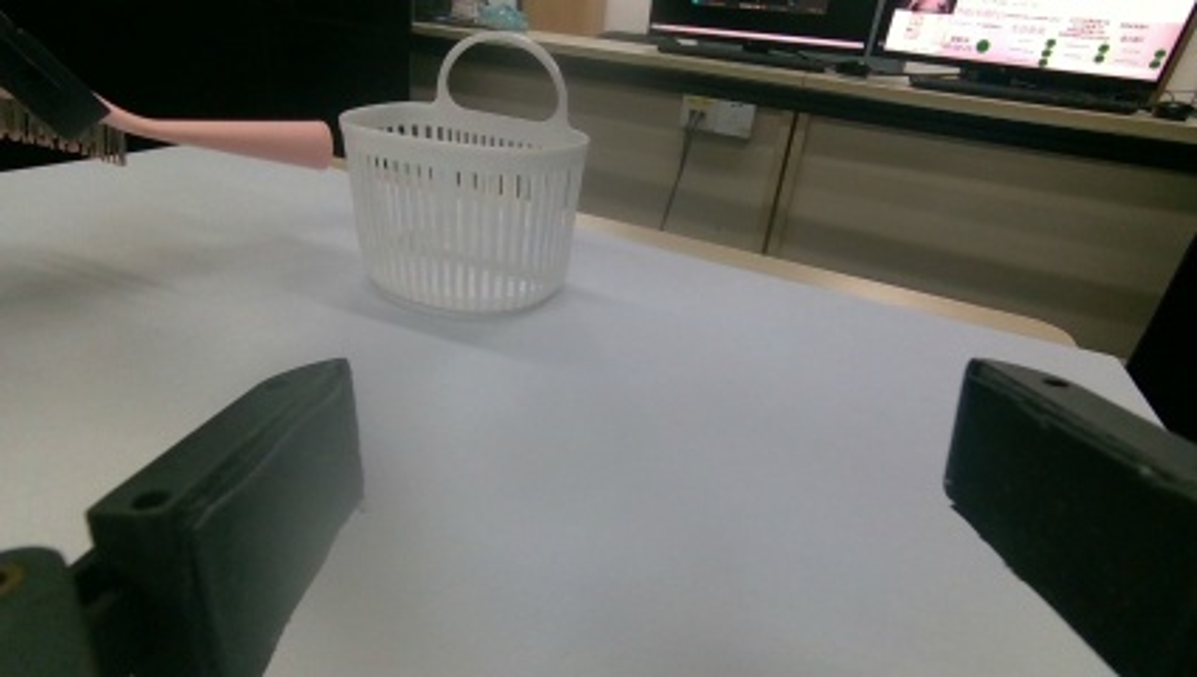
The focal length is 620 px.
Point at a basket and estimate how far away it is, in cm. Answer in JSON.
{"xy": [464, 176], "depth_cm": 29.9}
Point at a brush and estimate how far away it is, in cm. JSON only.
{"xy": [55, 117], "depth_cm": 26.3}
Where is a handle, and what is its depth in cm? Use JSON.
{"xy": [501, 38], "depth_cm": 35.4}
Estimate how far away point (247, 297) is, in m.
0.339
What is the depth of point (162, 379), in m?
0.267
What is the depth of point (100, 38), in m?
0.935
